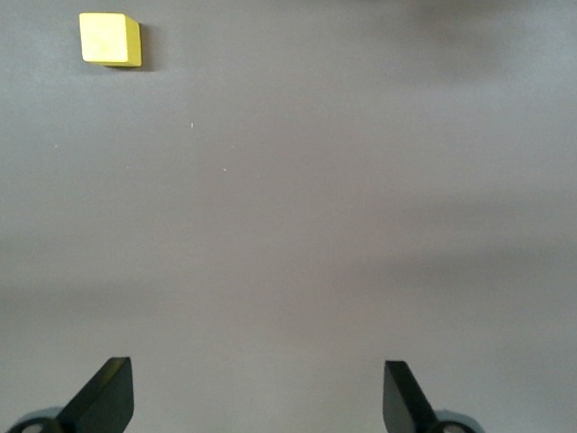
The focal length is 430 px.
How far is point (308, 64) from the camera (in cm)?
51.3
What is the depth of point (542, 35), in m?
0.508
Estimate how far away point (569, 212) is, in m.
0.561
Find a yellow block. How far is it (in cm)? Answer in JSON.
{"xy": [109, 33], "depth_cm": 45.7}
